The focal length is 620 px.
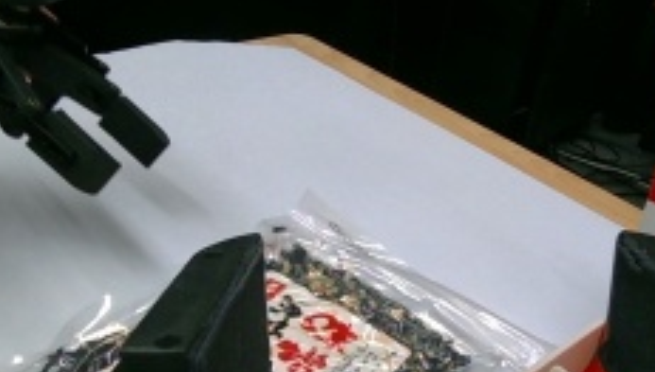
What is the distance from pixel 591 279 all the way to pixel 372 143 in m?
0.220

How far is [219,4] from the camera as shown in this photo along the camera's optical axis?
1.392 m

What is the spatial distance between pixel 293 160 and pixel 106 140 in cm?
14.4

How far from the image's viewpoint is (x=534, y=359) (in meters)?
0.328

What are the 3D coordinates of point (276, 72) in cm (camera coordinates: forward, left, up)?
(65.4, 5.1, 11.6)

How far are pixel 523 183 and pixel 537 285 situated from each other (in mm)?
135

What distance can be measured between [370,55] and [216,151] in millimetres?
1267

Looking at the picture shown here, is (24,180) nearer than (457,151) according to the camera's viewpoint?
Yes

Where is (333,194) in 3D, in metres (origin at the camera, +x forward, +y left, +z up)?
(0.464, -0.005, -0.007)

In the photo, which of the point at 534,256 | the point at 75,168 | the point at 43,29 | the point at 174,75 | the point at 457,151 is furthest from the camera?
the point at 174,75

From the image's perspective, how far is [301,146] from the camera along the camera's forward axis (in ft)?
1.723

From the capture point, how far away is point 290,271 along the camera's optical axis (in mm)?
366

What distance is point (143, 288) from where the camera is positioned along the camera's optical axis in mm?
362

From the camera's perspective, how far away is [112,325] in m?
0.329

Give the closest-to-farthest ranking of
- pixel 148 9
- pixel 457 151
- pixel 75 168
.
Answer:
pixel 75 168, pixel 457 151, pixel 148 9

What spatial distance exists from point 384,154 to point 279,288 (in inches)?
8.29

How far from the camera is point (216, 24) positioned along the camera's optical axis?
141.3cm

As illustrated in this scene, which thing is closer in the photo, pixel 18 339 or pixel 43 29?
pixel 18 339

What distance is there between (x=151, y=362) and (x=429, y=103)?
61.8 cm

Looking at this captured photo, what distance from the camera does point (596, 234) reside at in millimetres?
448

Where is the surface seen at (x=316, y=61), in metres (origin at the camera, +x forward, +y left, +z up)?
(0.691, 0.011, 0.136)

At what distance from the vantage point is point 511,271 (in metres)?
0.401

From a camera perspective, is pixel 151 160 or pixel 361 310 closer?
pixel 361 310
